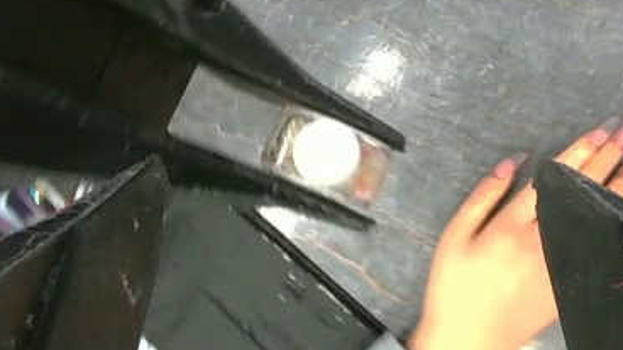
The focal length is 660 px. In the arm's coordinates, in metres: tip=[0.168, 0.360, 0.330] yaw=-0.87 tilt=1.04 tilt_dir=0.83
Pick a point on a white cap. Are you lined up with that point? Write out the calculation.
White cap: at (325, 151)
Where the gripper would land if it went straight down: (455, 186)
Gap right in the picture ≈ -0.014 m
Gap up in the picture ≈ 0.008 m
Picture right, in the arm's axes = (cos(yaw), sin(yaw)) = (cos(-0.87), sin(-0.87)) = (0.645, -0.764)
Picture up, in the arm's axes = (-sin(yaw), cos(yaw)) = (0.764, 0.645)
Move = gap right · picture right + gap up · picture up = -0.014 · (0.645, -0.764) + 0.008 · (0.764, 0.645) = (-0.003, 0.016) m
Target = tip + move = (0.168, 0.360) + (-0.003, 0.016) = (0.165, 0.376) m
Distance to move = √((-0.003)² + 0.016²) = 0.016 m
Lined up (within 0.02 m)? 0.016 < 0.02, so yes
